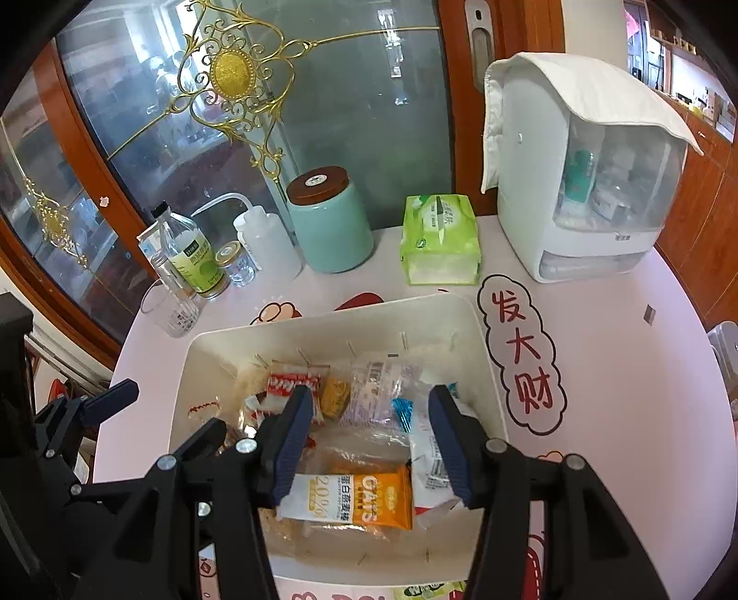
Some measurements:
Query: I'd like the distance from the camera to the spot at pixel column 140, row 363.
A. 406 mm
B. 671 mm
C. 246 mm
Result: A
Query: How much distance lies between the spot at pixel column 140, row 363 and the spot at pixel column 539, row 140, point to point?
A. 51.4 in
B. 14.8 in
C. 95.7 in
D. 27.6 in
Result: D
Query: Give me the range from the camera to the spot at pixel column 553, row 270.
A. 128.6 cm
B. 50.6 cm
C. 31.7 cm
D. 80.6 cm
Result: C
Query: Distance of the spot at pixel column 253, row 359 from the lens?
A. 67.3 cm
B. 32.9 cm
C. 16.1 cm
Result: B
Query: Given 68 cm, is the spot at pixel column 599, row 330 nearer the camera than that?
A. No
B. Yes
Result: B
